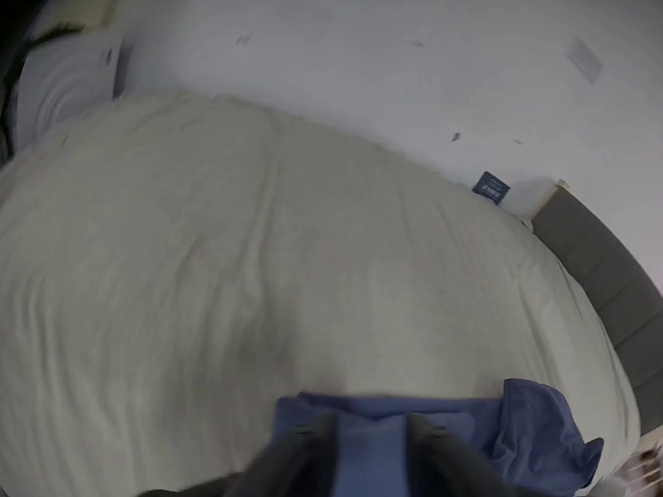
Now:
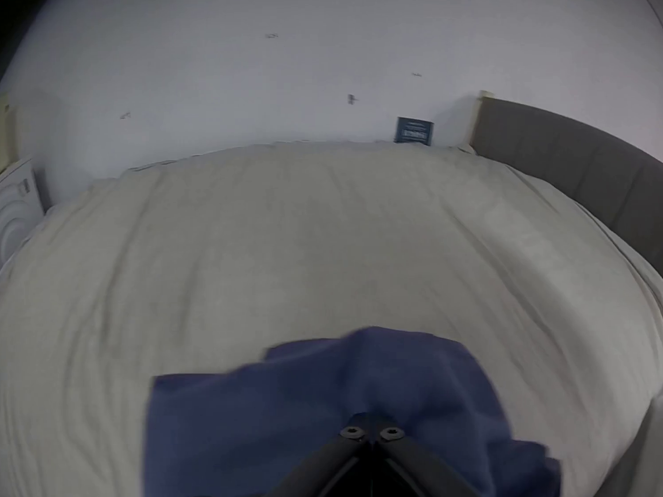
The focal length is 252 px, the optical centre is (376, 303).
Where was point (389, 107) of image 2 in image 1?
[481, 159]
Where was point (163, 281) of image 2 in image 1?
[332, 277]
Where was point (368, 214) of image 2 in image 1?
[478, 281]
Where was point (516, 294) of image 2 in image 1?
[551, 382]
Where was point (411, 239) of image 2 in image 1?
[503, 317]
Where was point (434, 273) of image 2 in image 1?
[515, 351]
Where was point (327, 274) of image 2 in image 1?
[462, 330]
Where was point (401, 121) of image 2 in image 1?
[486, 175]
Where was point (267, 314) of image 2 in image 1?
[431, 351]
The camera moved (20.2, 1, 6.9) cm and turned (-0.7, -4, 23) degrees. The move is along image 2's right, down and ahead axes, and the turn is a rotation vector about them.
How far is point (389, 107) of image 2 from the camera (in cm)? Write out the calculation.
In image 1: (481, 159)
Lens distortion: too large to triangulate
Depth by eye ≈ 88.2 cm
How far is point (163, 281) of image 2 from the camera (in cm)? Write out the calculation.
In image 1: (332, 277)
Lens distortion: too large to triangulate
Depth by eye ≈ 22.0 cm
